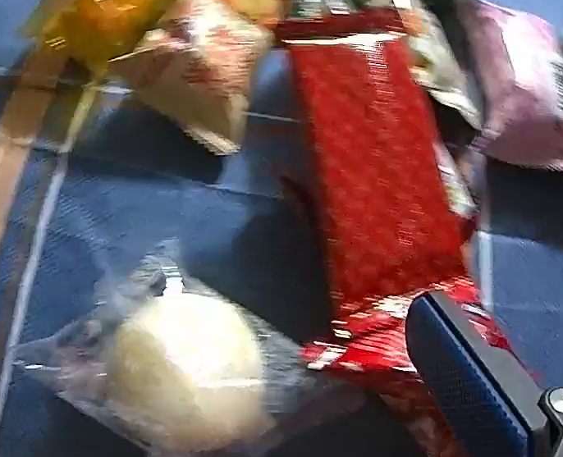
Could you tell me how far apart the spot at pixel (93, 258) and the spot at pixel (19, 266) really are in cm?

Approx. 3.4 cm.

Please tell me whether the spot at pixel (254, 403) or the spot at pixel (301, 226) is farther from the camera.

The spot at pixel (301, 226).

the depth at the spot at pixel (437, 340) in cm?

Approx. 10.4 cm.

Measure the straight-line distance from the spot at pixel (133, 97) to the spot at pixel (222, 215). I need it in cm.

Approx. 7.7 cm.

From where the camera stands, is the spot at pixel (133, 97) or the spot at pixel (19, 266) closer?

The spot at pixel (19, 266).

Estimate the distance between the camera and the spot at pixel (222, 215). I need it in cm.

Approx. 21.5 cm.

